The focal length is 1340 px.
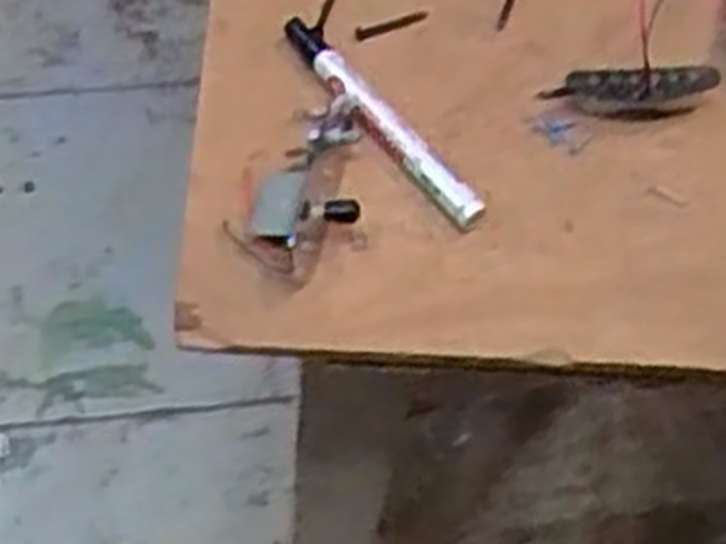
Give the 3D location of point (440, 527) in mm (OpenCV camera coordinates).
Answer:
(74, 244, 1273)

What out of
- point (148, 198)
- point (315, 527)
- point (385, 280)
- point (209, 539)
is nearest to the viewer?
point (385, 280)

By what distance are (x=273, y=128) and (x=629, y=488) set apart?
0.80 meters

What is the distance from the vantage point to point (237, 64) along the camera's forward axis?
0.69 meters

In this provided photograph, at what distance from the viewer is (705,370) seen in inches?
24.22

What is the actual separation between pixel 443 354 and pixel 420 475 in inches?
26.88

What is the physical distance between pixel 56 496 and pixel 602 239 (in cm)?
81.0

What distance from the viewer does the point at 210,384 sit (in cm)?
133.6

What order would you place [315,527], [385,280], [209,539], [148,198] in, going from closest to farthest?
[385,280]
[315,527]
[209,539]
[148,198]

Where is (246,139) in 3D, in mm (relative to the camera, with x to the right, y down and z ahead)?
(-58, -66, 664)

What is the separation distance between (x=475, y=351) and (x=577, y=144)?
12.4 centimetres

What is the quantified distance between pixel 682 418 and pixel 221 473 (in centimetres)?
46.5

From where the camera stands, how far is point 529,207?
0.65m

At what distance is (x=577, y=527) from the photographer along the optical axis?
4.290 ft

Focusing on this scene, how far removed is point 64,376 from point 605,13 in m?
0.81

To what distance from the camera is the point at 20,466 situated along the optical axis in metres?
1.30

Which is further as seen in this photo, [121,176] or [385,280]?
[121,176]

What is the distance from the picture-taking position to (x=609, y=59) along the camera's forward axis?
2.258 ft

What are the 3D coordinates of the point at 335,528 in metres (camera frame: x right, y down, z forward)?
(-0.021, 0.195, 1.010)

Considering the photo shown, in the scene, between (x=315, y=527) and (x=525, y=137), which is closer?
(x=525, y=137)

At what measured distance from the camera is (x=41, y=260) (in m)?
1.40

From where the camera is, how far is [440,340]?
611mm

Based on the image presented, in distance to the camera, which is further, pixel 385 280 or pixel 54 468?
pixel 54 468
